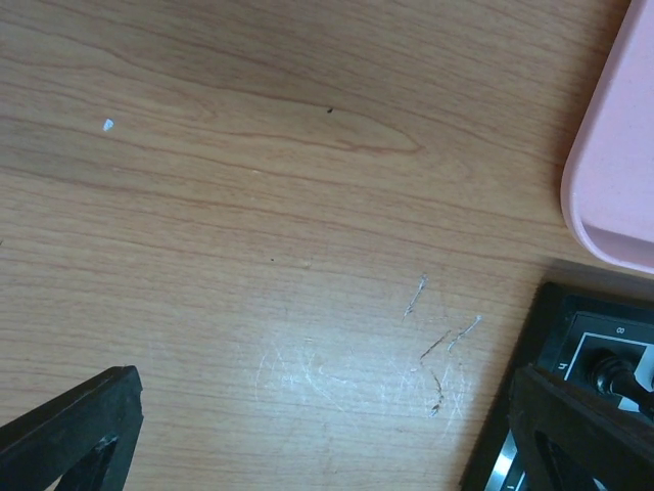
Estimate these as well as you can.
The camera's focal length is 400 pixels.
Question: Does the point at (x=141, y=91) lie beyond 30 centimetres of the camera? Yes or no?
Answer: No

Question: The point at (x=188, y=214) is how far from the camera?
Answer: 14.3 centimetres

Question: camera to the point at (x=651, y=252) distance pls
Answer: 17.0 centimetres

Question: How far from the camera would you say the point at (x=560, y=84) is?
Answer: 14.9 centimetres

